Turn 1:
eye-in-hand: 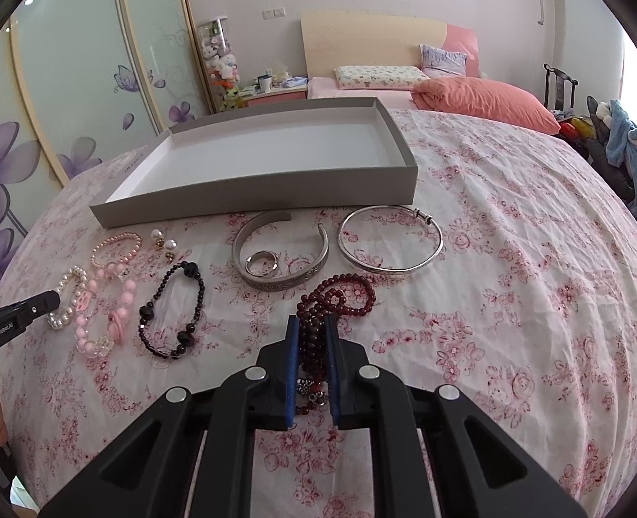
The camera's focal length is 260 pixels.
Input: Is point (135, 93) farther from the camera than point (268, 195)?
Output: yes
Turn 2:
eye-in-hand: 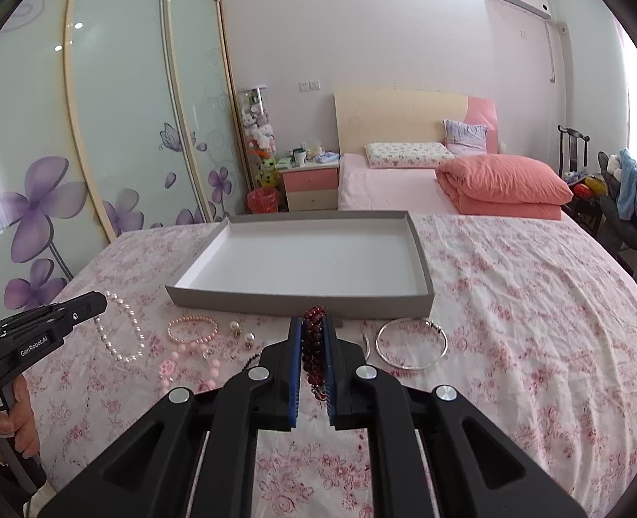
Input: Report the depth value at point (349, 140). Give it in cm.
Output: approximately 200.1 cm
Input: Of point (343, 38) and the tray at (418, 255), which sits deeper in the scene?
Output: point (343, 38)
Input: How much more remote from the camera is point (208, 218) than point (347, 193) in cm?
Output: approximately 24.5 cm
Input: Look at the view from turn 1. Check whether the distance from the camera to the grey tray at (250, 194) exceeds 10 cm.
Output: yes
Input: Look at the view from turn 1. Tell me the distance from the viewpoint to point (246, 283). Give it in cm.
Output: approximately 15.9 cm
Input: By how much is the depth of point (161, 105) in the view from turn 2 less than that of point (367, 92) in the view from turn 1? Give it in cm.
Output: 27.5 cm
